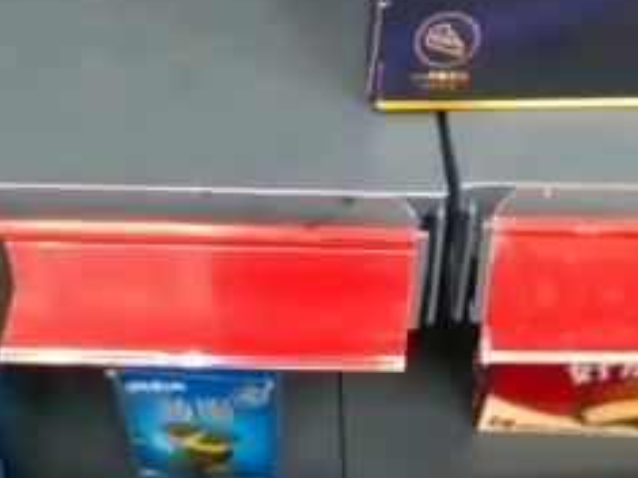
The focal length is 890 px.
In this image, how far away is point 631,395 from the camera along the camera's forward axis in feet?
2.113

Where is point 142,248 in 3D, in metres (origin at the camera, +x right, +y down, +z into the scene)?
(-0.048, 0.003, 0.236)

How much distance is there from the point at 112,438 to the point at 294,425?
0.448 ft

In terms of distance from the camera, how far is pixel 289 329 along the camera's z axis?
0.815 feet

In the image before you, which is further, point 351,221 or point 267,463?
point 267,463

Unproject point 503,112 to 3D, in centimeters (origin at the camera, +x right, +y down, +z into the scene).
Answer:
(5.3, -3.7, 26.5)

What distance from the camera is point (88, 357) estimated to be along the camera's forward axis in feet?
0.821

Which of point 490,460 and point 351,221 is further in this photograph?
point 490,460

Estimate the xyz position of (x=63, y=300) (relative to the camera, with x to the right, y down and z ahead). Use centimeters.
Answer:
(-7.1, 1.7, 24.2)

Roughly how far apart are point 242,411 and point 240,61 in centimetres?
34.0

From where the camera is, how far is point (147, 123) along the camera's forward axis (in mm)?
258

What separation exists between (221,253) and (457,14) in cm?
9.0

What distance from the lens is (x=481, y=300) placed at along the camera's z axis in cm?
24.6

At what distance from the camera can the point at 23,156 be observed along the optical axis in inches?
9.73

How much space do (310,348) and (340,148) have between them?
58mm

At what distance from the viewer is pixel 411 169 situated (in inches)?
9.85

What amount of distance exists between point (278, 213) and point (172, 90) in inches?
2.23

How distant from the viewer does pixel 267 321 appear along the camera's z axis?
0.247 metres

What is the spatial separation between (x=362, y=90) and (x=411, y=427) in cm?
44.7

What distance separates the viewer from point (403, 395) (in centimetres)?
69.1

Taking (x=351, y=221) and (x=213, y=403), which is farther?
(x=213, y=403)
